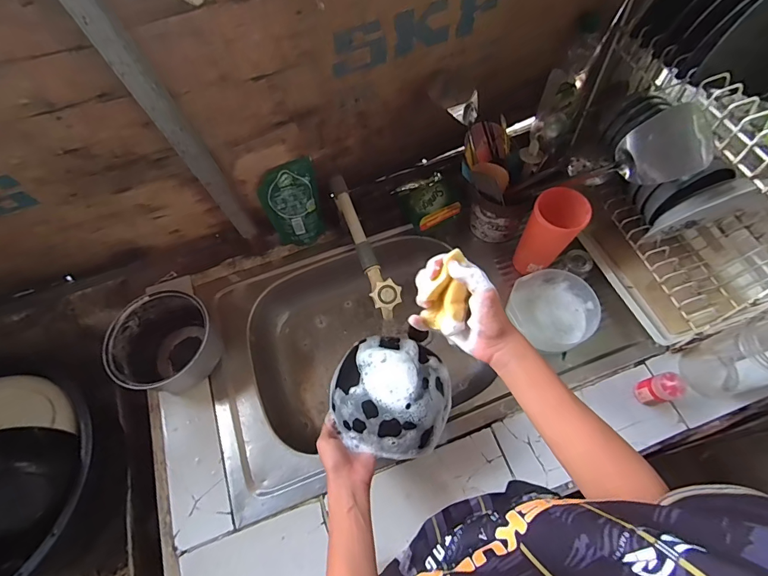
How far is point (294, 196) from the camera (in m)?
0.777
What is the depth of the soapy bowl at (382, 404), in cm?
56.8
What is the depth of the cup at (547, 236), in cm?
71.6
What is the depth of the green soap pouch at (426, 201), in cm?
84.8
